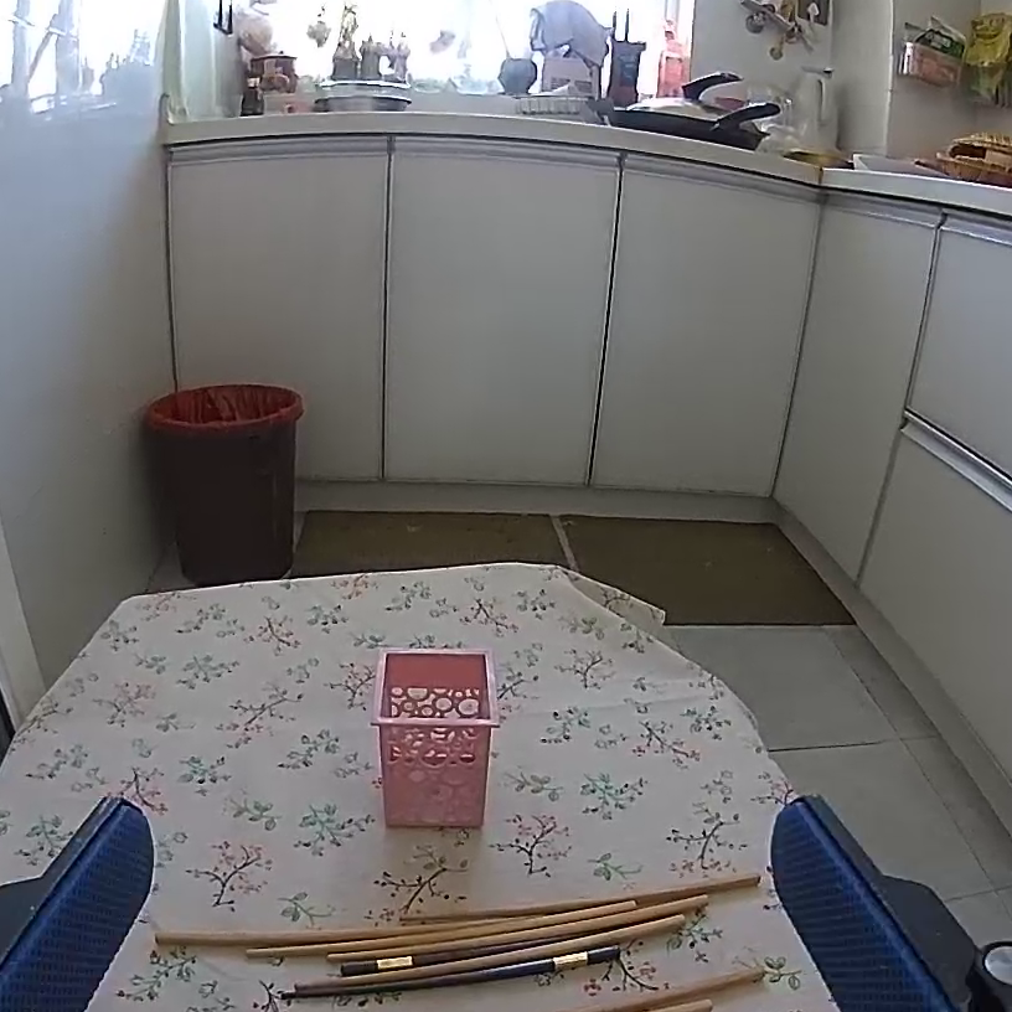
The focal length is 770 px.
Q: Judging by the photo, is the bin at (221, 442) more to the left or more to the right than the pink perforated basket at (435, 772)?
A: left
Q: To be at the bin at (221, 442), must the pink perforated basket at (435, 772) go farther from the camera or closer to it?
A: farther
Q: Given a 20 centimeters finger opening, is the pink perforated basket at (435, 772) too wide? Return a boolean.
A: false
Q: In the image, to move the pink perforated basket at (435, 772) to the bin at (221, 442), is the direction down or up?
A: up
